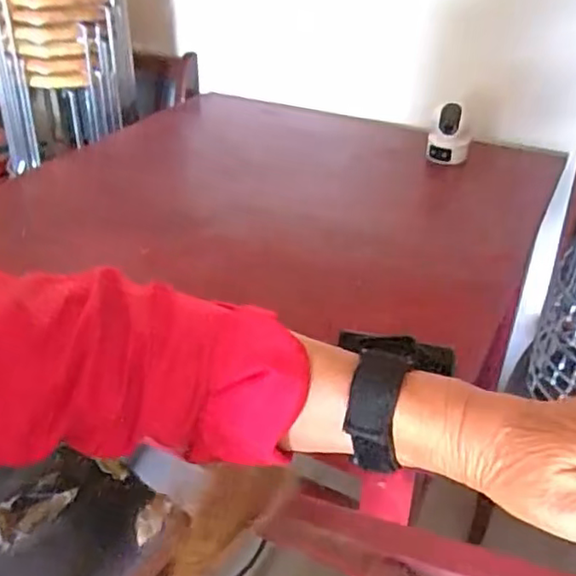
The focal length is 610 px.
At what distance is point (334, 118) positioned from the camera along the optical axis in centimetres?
146.8

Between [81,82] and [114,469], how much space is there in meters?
0.909

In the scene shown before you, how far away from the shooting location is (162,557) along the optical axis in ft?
3.043

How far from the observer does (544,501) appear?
0.788 ft

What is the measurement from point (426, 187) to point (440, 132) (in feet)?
0.583

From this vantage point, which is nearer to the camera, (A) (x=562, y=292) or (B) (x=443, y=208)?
(A) (x=562, y=292)

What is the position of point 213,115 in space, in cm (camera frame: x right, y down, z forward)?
(-20.4, -47.2, 167.7)

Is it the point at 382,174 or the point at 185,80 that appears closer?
the point at 382,174

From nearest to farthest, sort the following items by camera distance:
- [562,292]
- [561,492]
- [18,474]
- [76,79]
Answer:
[561,492] < [18,474] < [562,292] < [76,79]

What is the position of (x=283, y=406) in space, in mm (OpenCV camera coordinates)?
(-2, 56, 291)

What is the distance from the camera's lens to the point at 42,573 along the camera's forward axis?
35.94 inches

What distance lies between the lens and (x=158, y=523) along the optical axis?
94.7 centimetres

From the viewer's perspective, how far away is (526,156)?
4.106 ft

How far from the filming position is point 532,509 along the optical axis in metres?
0.245

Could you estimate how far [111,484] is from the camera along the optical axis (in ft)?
3.304

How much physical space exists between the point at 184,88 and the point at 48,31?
16.75 inches

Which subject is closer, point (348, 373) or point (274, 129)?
point (348, 373)

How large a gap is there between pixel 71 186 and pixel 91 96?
0.287 meters

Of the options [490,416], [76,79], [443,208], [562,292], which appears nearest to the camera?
[490,416]

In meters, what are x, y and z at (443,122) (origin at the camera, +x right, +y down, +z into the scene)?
(0.298, -0.318, 1.177)

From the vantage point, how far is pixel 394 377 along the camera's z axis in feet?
0.962

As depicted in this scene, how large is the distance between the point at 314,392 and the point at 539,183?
3.466ft

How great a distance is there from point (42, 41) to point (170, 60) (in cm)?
41.3
